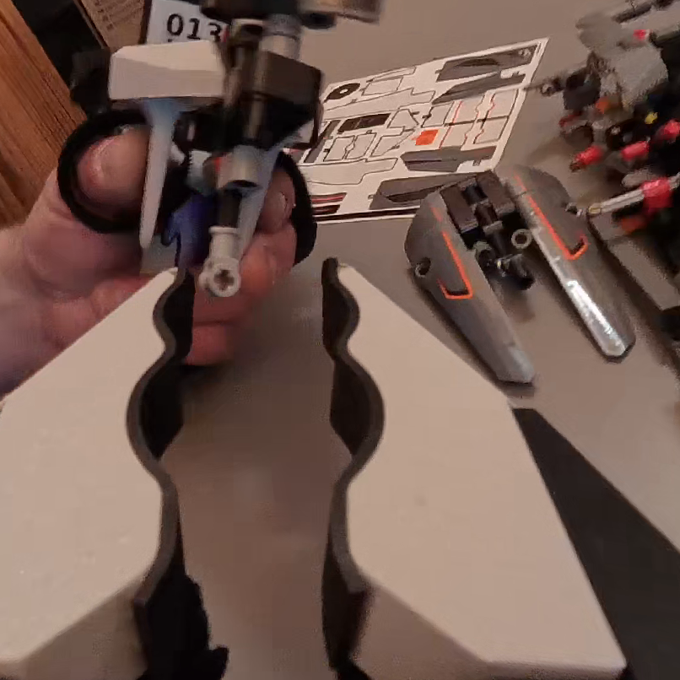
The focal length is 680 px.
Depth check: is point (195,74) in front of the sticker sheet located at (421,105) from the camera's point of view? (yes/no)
yes

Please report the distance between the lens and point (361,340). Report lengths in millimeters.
approx. 109 millimeters

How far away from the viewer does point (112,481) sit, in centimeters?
approx. 7.8 centimeters

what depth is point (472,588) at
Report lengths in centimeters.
approx. 7.2 centimeters

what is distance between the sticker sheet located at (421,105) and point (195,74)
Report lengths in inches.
approx. 11.3 inches

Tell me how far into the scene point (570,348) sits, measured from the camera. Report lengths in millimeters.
approx. 259 millimeters

